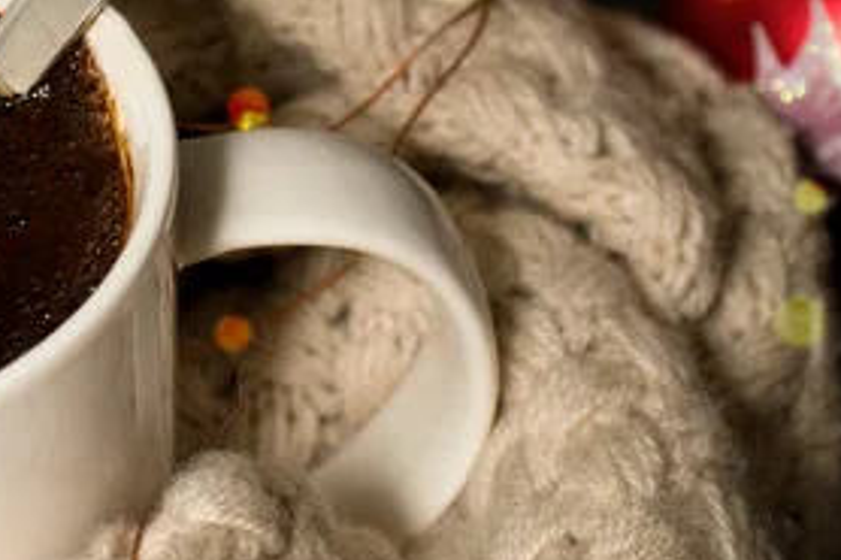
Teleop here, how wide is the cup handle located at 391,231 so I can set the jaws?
2.8 cm.
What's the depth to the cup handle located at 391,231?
33.6 cm.
